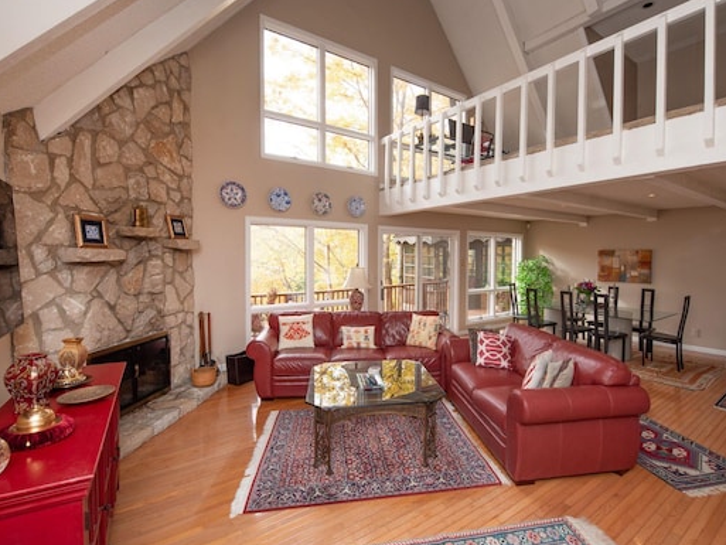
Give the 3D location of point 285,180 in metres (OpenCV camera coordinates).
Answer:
(-1.08, -1.32, 5.28)

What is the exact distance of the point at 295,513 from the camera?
7.62 feet

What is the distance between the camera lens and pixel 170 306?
423cm

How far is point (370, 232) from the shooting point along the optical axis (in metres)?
6.10

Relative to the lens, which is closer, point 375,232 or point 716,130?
point 716,130

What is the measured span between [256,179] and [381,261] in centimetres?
237

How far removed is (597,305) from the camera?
15.6 feet

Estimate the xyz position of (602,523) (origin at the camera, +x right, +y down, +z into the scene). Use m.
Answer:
(1.43, 1.48, 2.11)

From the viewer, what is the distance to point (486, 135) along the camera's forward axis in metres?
5.88

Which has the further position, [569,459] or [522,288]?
[522,288]

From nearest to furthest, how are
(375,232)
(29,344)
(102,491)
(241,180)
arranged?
(102,491) → (29,344) → (241,180) → (375,232)

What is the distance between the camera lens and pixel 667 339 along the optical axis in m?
4.71

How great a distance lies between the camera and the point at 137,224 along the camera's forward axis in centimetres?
369

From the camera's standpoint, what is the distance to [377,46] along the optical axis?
6040 millimetres

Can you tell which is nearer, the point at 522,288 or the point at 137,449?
the point at 137,449

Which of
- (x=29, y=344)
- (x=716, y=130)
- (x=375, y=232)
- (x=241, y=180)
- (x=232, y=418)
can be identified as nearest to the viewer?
(x=716, y=130)

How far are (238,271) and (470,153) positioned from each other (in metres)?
4.13

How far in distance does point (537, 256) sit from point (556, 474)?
252 inches

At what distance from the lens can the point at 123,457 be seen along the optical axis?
119 inches

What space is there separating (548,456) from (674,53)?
7101mm

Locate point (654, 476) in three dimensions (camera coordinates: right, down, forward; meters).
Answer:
(2.09, 1.45, 2.50)

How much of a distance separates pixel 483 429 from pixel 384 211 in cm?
393

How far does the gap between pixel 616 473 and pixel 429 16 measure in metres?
7.52
